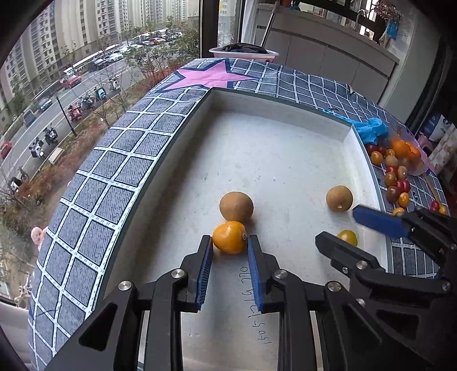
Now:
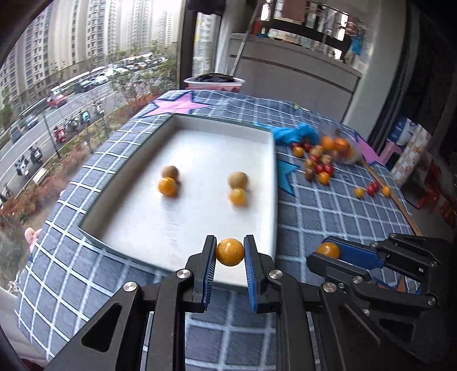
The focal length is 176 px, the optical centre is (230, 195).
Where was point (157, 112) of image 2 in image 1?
[183, 85]
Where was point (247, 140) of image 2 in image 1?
[318, 134]
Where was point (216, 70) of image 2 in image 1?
[242, 41]
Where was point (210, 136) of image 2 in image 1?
[269, 124]
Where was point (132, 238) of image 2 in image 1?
hidden
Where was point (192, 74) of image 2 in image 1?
[217, 44]
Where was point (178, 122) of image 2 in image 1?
[218, 99]
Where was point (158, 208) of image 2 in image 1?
hidden
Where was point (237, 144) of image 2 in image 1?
[308, 139]
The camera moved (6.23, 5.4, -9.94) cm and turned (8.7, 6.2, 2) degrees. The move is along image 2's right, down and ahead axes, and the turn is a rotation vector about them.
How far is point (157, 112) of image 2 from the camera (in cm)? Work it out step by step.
Match in image 1: (183, 85)
Lens distortion: too large to triangulate
Depth by eye ~ 39.5 cm
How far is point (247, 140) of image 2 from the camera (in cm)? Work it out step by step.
Match in image 1: (318, 134)
Lens distortion: too large to triangulate
Depth by eye ~ 33.9 cm
